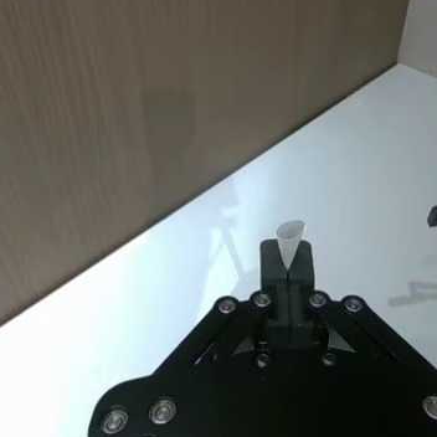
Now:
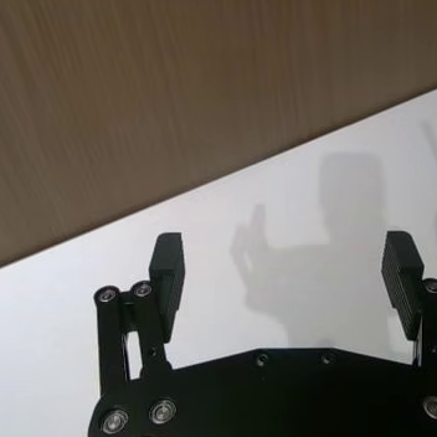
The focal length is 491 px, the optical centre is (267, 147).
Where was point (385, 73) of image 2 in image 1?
[196, 178]
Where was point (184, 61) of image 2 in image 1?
[13, 227]
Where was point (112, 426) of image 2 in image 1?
on the gripper
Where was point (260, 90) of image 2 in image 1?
[86, 224]
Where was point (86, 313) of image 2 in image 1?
out of view
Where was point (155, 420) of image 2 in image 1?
on the gripper
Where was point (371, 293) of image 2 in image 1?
hidden
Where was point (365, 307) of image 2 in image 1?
hidden
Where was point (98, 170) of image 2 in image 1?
out of view
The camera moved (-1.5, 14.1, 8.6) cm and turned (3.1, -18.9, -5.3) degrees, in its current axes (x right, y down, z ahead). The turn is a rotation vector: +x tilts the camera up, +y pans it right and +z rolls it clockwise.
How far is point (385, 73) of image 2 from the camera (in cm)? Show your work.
In image 1: (196, 178)
Lens distortion: small
Without the rotation = (196, 178) rotated by (-3.1, 18.9, 5.3) degrees = (355, 206)
Shift in y = 206 - 73 = 133 px
Pixels from centre = 206 - 147 = 59 px
Depth = (focal length · move down - pixels from centre · move ahead) / shift = (491 · 14.1 - 59 · 8.6) / 133 = (6923.1 - 507.4) / 133 = 6415.7 / 133 = 48.2 cm
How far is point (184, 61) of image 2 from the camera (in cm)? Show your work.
In image 1: (13, 227)
Lens distortion: small
Without the rotation = (13, 227) rotated by (-3.1, 18.9, 5.3) degrees = (186, 230)
Shift in y = 230 - 61 = 169 px
Pixels from centre = 230 - 147 = 83 px
Depth = (focal length · move down - pixels from centre · move ahead) / shift = (491 · 14.1 - 83 · 8.6) / 169 = (6923.1 - 713.8) / 169 = 6209.3 / 169 = 36.7 cm
